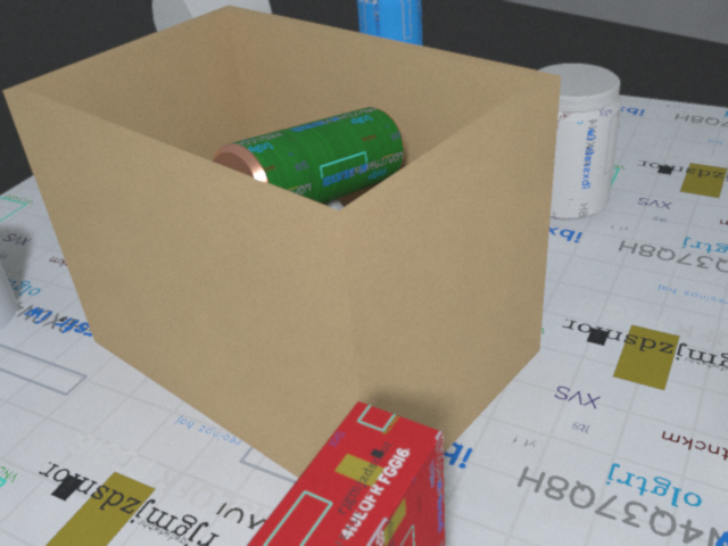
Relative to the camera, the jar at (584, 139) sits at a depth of 0.683 meters.
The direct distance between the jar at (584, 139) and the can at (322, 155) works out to 0.304 meters.
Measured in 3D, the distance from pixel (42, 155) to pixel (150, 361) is 0.167 meters.
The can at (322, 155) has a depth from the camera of 0.476 meters.
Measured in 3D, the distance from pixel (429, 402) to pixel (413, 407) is 0.018 meters.
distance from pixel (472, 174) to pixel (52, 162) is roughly 0.284 meters
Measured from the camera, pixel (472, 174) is 0.424 meters away.
